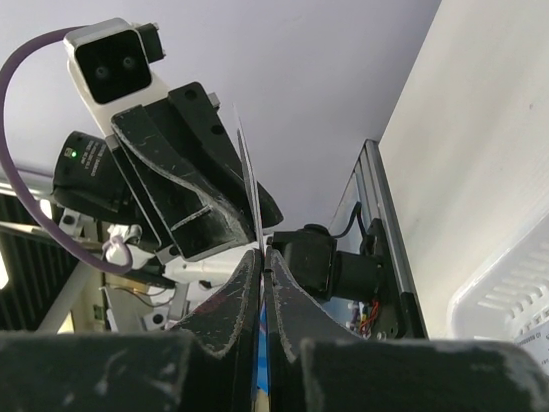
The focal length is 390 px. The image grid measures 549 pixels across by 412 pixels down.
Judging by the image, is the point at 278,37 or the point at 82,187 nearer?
the point at 82,187

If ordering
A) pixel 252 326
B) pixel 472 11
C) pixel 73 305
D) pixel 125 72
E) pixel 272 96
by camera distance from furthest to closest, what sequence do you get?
1. pixel 73 305
2. pixel 272 96
3. pixel 472 11
4. pixel 125 72
5. pixel 252 326

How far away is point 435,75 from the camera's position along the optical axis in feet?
1.631

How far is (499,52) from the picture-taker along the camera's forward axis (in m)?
0.362

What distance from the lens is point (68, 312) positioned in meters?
3.379

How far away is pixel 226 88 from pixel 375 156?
0.959ft

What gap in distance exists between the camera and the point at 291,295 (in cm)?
9.7

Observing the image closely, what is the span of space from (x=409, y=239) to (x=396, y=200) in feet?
0.265

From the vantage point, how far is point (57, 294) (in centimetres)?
343.2

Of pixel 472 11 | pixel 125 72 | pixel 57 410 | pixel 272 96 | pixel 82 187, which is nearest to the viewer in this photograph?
pixel 57 410

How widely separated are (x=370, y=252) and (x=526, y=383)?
547 mm

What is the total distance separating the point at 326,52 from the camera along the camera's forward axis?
2.139 ft

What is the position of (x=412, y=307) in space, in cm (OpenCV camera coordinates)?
(15.3, 11.3, 43.5)

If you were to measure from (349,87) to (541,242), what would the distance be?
509 millimetres

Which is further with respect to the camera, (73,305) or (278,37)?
(73,305)

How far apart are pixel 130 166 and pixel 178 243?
5.9 cm

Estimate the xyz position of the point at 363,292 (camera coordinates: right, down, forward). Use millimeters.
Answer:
(115, 111, 505)

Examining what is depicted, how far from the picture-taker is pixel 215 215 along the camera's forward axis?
0.209 meters

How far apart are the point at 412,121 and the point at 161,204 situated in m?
0.420

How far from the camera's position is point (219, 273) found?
0.544m

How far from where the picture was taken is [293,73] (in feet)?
2.225

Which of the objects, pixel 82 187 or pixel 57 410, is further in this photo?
pixel 82 187

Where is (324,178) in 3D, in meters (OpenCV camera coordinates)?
(0.105, -0.058, 0.823)
